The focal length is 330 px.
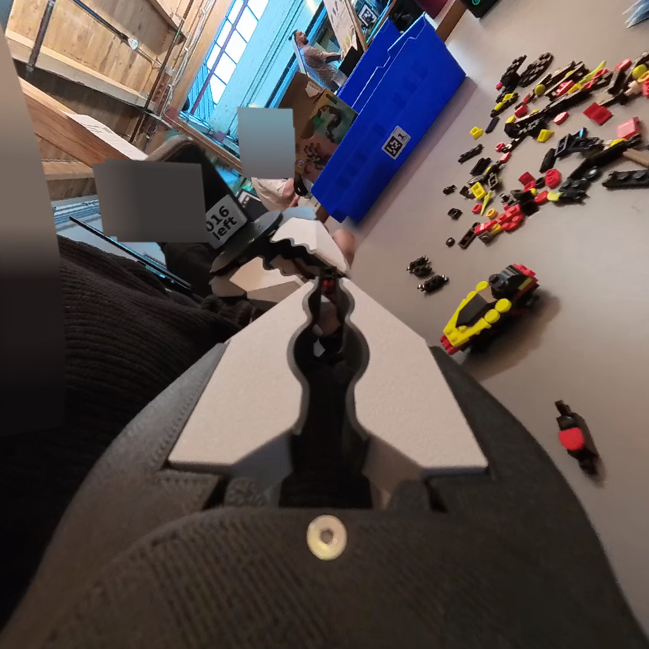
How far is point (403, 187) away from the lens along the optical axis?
18.47 inches

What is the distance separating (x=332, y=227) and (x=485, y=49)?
409 millimetres

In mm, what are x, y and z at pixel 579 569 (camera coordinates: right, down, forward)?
(39, 37, 51)

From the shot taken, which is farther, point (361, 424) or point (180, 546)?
point (361, 424)

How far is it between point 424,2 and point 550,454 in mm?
1086

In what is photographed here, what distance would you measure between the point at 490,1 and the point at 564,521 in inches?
30.59

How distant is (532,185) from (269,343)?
23.9 centimetres

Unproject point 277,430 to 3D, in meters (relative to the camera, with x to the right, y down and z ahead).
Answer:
(-0.010, 0.022, 0.071)

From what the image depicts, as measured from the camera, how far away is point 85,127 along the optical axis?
166.4 centimetres

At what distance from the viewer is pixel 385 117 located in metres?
0.482

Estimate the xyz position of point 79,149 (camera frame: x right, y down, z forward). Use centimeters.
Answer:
(-130.1, -93.1, 172.1)

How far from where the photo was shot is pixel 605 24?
0.823 ft

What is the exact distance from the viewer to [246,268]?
0.736 ft

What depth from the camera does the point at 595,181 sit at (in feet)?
0.622

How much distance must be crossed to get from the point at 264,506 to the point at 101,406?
17.7 centimetres

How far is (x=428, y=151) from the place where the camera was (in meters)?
0.454

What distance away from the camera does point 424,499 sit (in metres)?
0.059

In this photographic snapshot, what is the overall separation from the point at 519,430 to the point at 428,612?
0.042m

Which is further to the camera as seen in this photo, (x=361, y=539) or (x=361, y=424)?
(x=361, y=424)

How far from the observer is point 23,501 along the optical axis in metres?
0.161
